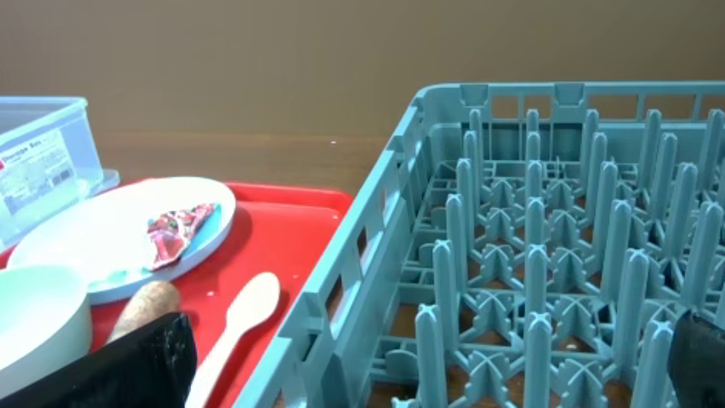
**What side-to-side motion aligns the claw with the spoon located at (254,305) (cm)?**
13.3 cm left

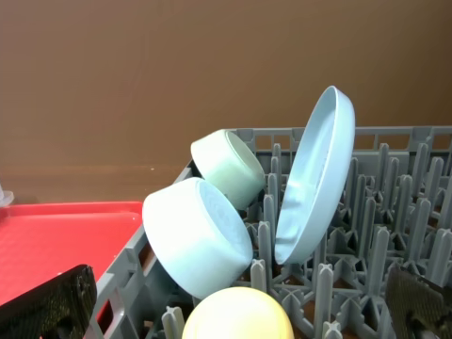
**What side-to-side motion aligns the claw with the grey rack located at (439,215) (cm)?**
26.4 cm right

